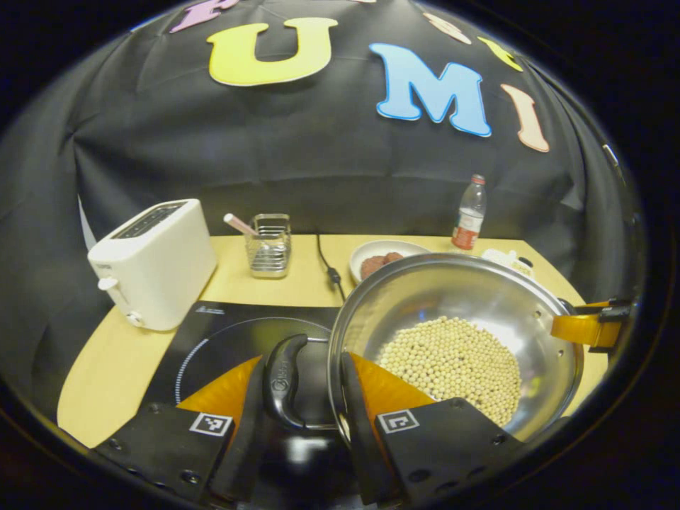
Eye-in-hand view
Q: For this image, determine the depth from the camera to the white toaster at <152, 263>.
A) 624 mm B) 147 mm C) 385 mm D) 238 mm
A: D
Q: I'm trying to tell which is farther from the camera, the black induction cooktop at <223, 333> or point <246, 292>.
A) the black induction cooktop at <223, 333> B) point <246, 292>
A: B
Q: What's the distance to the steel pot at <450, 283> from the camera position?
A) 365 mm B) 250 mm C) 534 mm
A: B
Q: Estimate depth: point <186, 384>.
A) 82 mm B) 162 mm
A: B
